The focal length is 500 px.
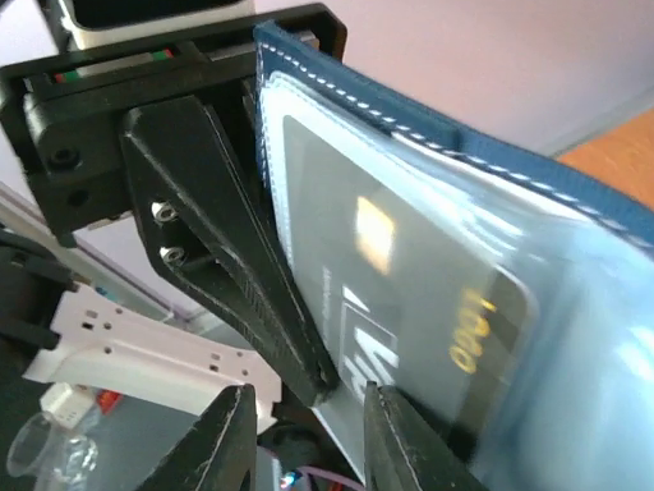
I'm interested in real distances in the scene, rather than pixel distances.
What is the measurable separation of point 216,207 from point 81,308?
0.289m

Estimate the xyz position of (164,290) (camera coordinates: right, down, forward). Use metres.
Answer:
(-0.253, 0.070, 0.773)

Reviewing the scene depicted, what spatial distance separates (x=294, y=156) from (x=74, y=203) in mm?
83

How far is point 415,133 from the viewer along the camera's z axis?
0.215 ft

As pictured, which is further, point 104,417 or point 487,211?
point 104,417

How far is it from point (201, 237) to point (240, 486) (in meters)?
0.059

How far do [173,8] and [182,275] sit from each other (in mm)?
74

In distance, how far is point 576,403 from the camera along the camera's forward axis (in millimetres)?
59

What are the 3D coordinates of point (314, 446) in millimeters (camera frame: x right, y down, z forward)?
(-11, 179, 452)

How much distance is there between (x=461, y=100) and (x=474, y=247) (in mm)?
619

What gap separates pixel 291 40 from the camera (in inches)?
3.43

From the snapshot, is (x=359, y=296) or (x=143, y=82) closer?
(x=359, y=296)

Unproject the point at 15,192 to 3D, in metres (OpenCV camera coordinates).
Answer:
(-0.396, -0.067, 0.619)

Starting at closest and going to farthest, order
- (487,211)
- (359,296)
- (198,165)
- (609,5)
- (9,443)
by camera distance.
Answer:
1. (487,211)
2. (359,296)
3. (198,165)
4. (609,5)
5. (9,443)

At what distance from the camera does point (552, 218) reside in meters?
0.054

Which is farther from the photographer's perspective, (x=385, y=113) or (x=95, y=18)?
(x=95, y=18)

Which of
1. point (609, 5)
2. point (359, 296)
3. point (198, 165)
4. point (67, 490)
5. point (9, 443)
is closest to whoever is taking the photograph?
point (359, 296)

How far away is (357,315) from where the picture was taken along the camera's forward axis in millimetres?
96

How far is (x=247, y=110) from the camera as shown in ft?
0.453

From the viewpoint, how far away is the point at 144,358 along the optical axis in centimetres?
37.0

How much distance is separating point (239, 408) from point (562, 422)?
0.046 meters

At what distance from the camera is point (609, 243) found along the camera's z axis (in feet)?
0.167

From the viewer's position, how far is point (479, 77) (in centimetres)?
61.6
